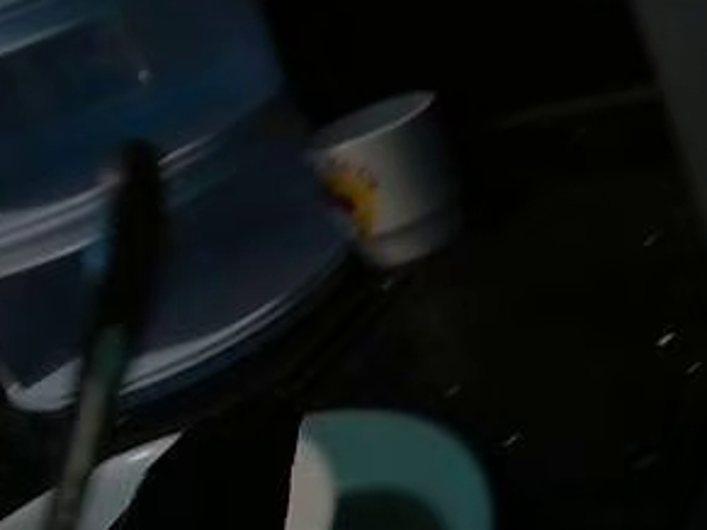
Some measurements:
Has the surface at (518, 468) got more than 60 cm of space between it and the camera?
nope
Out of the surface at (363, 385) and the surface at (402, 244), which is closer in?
the surface at (363, 385)
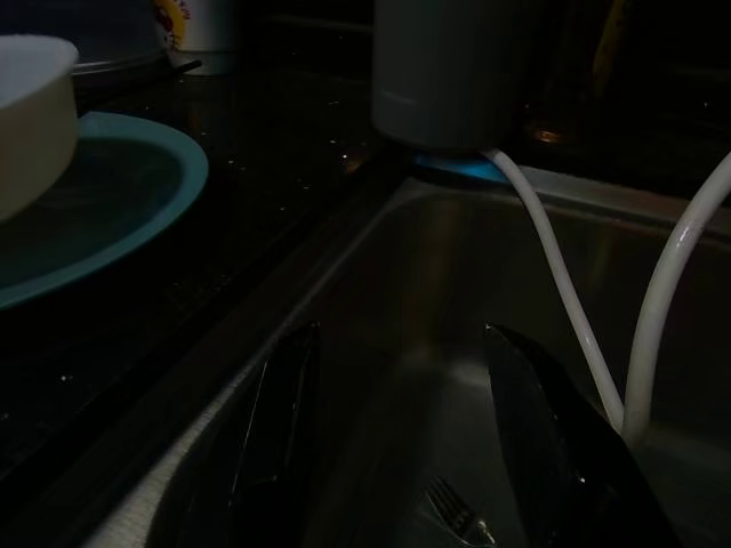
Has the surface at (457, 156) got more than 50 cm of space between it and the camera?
nope
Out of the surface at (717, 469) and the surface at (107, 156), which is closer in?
the surface at (107, 156)
